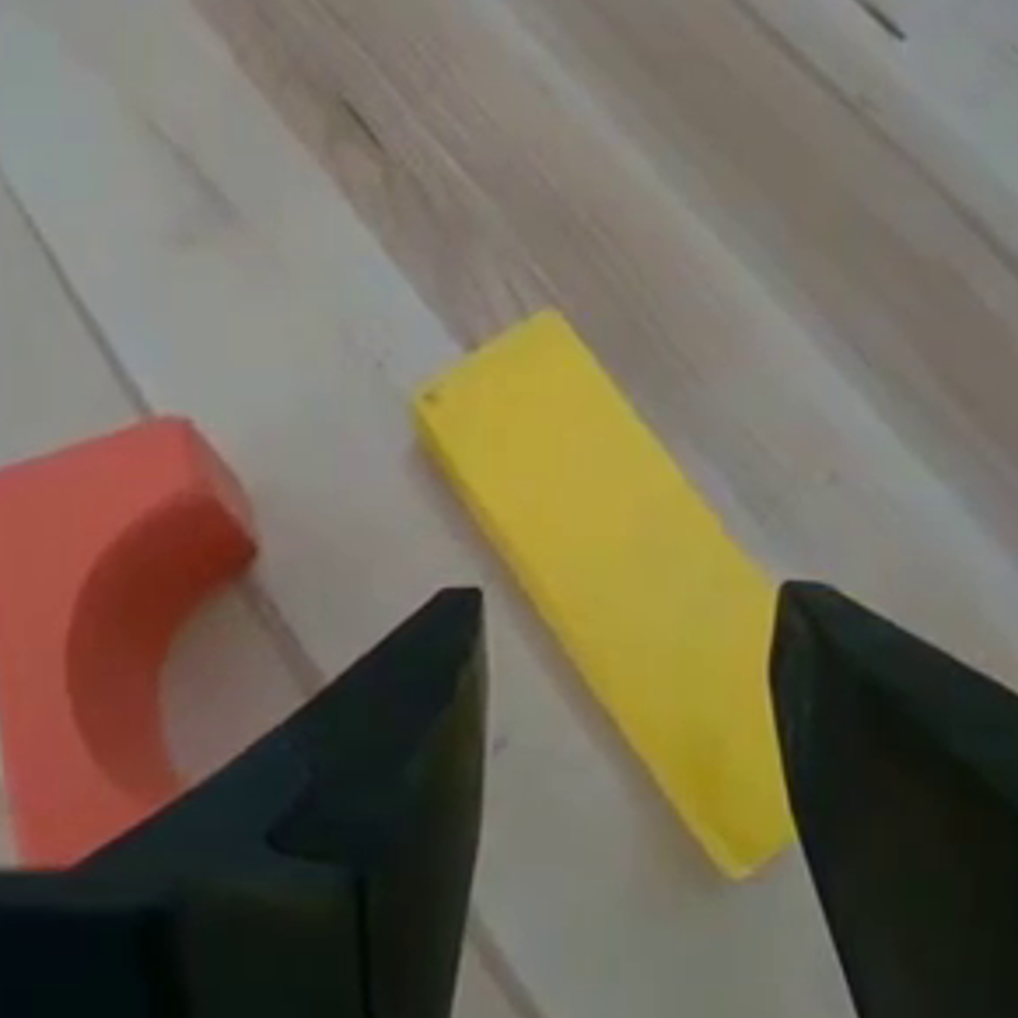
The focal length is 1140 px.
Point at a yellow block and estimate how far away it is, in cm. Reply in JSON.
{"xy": [641, 582], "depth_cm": 14.4}
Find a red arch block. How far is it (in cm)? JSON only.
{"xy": [106, 526], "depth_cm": 13.3}
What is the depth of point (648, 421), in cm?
16.6
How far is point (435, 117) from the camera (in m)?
0.188
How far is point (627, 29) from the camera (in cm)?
19.3
